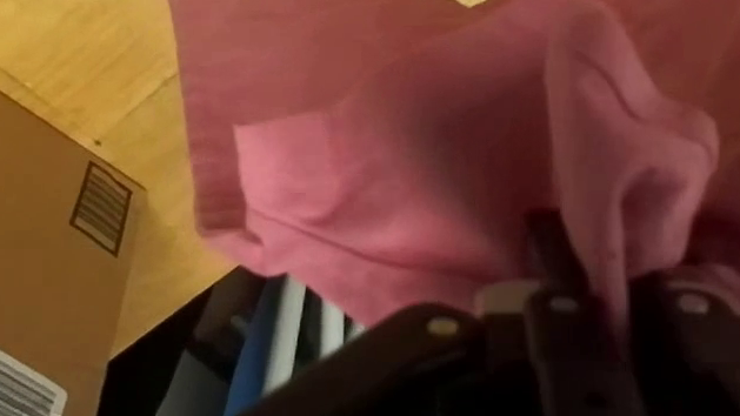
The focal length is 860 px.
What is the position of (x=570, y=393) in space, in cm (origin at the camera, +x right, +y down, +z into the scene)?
(2.3, 2.1, 9.9)

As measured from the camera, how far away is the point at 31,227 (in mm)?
523

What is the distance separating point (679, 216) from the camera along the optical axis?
0.461ft

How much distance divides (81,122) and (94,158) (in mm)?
28

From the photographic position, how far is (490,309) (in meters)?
0.137

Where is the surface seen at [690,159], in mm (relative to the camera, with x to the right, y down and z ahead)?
(53, -8, 139)

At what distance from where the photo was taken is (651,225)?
5.52 inches

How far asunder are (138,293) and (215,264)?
65 millimetres

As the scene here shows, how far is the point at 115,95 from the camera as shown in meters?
0.597

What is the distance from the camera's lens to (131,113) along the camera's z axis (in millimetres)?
605

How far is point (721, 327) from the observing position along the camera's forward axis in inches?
4.73

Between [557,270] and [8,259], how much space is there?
16.56 inches

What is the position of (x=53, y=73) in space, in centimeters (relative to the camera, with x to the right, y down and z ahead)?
(-21.0, -9.0, 58.4)

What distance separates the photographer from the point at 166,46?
0.579m

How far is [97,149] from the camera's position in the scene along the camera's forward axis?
2.038 ft
